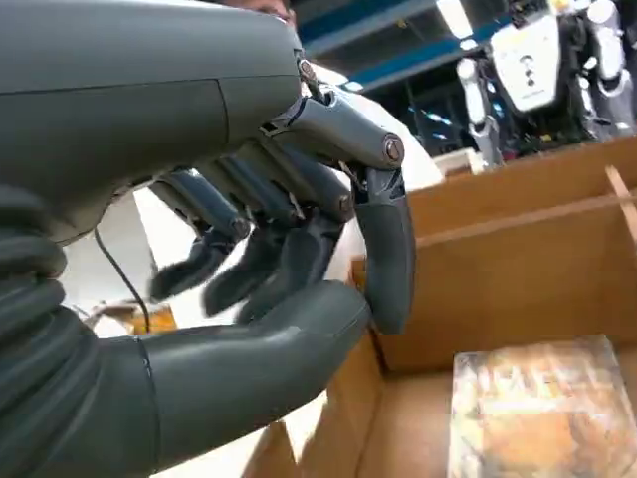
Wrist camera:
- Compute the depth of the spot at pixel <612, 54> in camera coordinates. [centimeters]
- about 137.0 centimeters
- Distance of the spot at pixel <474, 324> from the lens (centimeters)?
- about 15.3 centimeters
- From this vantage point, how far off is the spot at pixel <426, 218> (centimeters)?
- about 18.4 centimeters
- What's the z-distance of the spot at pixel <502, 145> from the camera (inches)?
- about 68.4 inches
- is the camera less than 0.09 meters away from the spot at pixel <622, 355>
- nope
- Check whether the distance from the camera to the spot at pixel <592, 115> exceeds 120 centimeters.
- yep
